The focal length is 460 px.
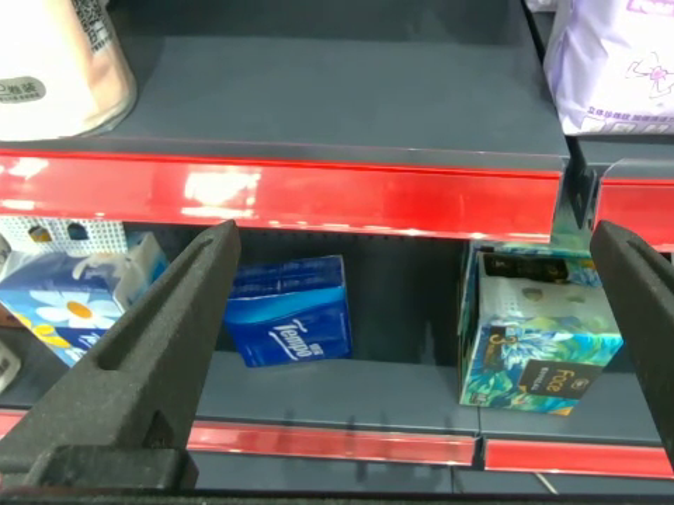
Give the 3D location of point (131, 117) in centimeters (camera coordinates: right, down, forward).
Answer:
(-12.6, -8.4, 29.3)

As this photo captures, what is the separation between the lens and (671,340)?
0.081 meters

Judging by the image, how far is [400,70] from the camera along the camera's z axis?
311 millimetres

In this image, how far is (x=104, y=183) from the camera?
10.98 inches

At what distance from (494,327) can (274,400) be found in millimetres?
323

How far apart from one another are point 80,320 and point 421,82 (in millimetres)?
443

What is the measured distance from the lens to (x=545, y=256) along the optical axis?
46.7 cm

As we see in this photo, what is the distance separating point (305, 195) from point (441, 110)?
10.1 cm

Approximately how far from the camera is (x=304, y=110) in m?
0.288

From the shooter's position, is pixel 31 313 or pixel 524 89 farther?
pixel 31 313

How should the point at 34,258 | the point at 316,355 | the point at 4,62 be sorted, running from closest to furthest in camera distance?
the point at 4,62, the point at 34,258, the point at 316,355

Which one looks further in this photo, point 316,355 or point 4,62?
point 316,355

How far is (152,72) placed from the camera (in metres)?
0.329

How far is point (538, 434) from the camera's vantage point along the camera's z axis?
54.9 centimetres

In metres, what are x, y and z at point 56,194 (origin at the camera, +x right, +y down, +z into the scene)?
(-0.165, -0.035, 0.285)

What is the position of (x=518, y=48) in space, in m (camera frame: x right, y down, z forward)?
(0.133, -0.149, 0.322)

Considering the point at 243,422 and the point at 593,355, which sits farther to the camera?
the point at 243,422

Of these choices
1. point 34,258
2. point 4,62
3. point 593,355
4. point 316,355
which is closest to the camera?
point 4,62

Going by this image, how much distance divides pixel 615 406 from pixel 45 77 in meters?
0.661

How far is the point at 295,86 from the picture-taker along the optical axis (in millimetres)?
307

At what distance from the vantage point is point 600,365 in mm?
448

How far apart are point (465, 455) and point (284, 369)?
26.3 cm
